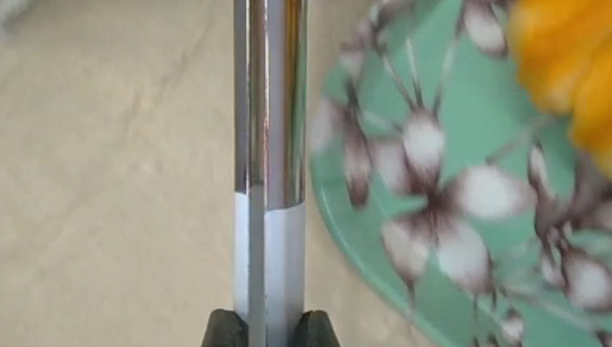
Need the closer of the point at 91,319 and the point at 420,40 to the camera.
=> I'd say the point at 420,40.
Is the point at 182,308 out past 400 millimetres from the camera? Answer yes or no.
=> No
How far does the point at 159,105 lie from the point of view of this shot in mm?
=> The depth is 198 millimetres.
